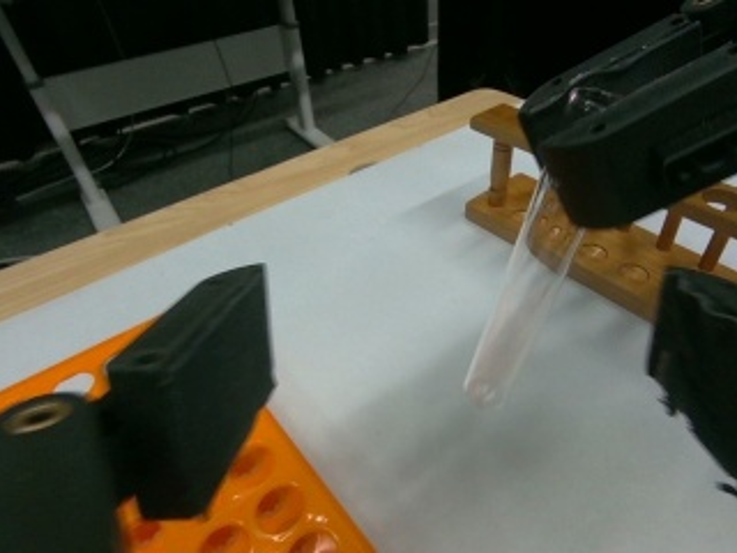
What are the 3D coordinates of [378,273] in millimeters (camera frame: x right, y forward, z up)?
(8, 356, 2)

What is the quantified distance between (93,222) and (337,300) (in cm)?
146.0

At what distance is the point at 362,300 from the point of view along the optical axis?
0.336 m

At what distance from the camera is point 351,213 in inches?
16.32

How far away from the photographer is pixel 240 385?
0.084 metres

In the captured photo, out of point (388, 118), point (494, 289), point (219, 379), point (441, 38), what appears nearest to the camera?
point (219, 379)

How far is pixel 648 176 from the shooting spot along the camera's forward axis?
9.1 centimetres

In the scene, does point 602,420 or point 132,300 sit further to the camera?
point 132,300

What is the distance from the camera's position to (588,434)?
0.247 meters

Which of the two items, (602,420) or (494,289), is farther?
(494,289)

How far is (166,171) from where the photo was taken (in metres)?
1.803

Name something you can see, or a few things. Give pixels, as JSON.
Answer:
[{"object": "wooden peg rack", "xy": [722, 236]}, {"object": "clear glass test tube", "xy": [519, 296]}]

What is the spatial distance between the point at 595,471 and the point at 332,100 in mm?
2115

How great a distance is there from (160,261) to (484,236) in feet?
0.802

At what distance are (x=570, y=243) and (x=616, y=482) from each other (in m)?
0.174

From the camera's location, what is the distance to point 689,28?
0.340 ft

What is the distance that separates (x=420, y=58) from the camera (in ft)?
8.133

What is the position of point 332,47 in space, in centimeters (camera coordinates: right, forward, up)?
(-15.6, 228.2, 103.7)
